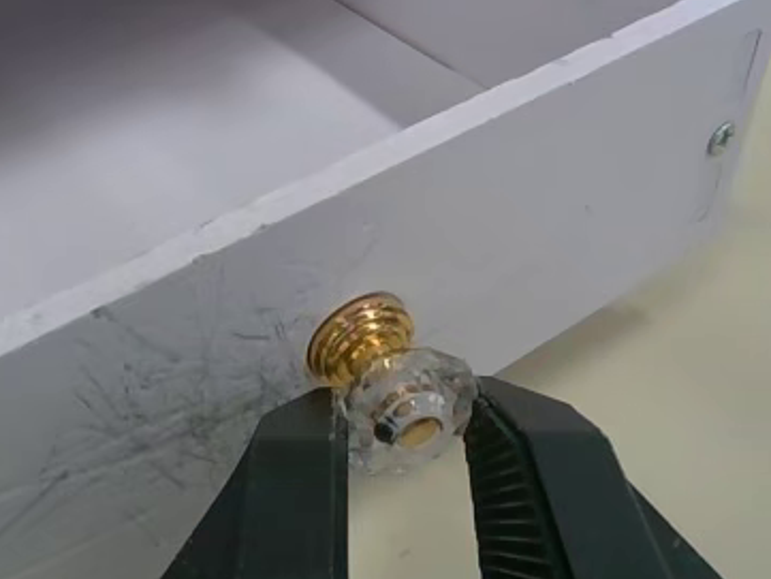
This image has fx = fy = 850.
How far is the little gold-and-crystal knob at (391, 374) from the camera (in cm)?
9.7
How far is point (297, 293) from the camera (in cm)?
8.9
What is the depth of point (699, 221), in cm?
13.0
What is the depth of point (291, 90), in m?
0.18
